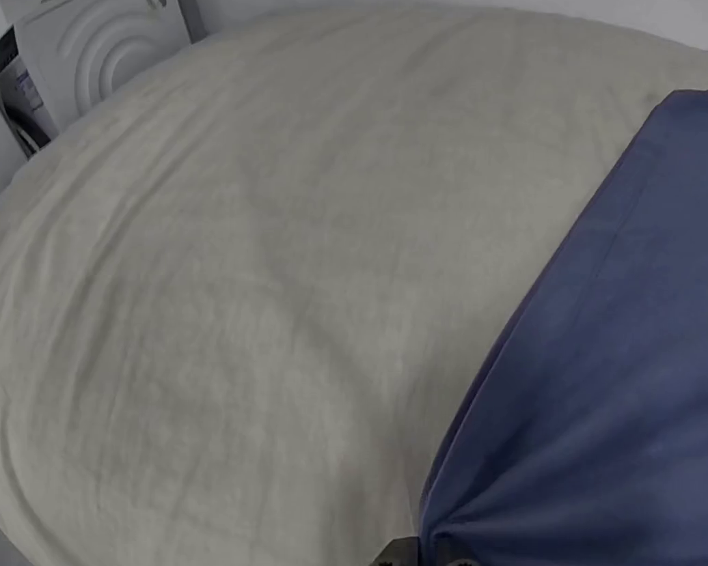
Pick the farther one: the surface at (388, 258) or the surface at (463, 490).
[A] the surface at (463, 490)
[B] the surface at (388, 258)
[B]
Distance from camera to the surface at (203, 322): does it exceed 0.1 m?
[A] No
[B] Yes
[B]
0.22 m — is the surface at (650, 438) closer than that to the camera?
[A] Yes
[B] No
[A]
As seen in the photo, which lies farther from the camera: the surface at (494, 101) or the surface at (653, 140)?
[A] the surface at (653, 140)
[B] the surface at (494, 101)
[B]
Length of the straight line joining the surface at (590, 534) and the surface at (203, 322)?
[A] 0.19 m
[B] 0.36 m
[A]
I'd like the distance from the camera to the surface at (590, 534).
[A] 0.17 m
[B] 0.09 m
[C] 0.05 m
[B]
